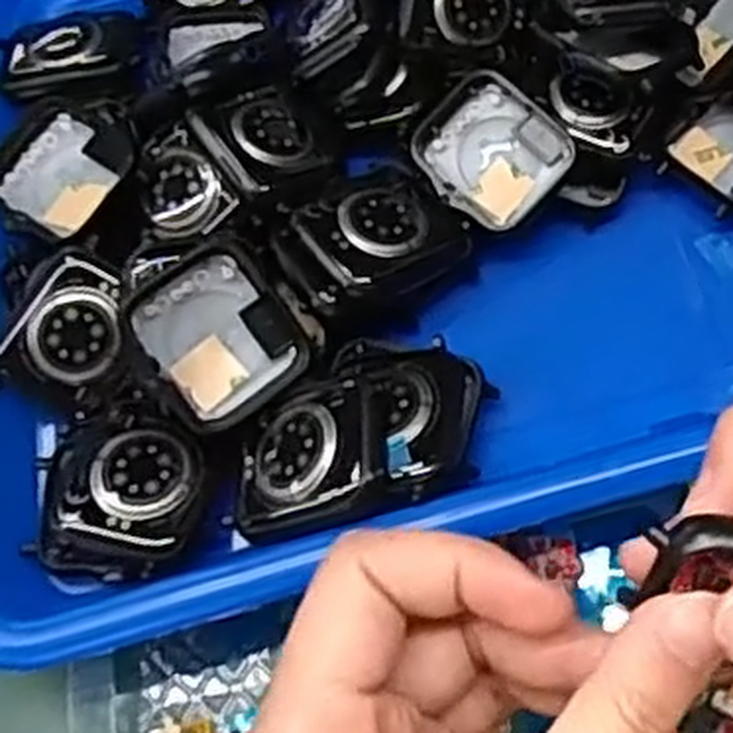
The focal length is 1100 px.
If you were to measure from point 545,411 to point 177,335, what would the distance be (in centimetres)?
9.9

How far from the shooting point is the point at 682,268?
12.29 inches

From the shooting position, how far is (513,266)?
31.9cm

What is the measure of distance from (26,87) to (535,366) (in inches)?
7.12

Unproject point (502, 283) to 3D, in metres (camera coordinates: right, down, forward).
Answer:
(0.039, -0.024, 0.318)

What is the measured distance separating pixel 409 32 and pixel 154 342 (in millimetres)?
115

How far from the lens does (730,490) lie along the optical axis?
0.199 metres

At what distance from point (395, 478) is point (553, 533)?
0.047 m

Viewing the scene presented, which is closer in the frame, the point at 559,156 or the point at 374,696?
the point at 374,696

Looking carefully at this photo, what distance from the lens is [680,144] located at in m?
0.316

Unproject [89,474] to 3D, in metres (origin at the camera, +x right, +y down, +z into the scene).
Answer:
(-0.067, 0.025, 0.290)

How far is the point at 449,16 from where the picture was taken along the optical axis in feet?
1.029

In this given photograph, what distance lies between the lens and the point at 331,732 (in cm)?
19.8

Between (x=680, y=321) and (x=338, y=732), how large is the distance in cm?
16.1

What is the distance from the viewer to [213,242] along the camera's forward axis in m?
0.287

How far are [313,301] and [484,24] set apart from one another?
0.099 m

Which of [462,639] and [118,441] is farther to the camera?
[118,441]

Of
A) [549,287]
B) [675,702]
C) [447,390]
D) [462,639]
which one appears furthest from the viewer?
[549,287]

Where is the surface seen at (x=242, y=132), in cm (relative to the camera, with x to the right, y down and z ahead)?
(-3.4, -6.5, 30.7)

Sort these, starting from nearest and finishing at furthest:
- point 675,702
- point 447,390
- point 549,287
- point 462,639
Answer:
point 675,702 < point 462,639 < point 447,390 < point 549,287

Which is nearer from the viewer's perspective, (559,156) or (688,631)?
(688,631)

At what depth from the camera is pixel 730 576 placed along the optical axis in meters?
0.197

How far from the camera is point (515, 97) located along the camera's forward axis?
30.6 centimetres
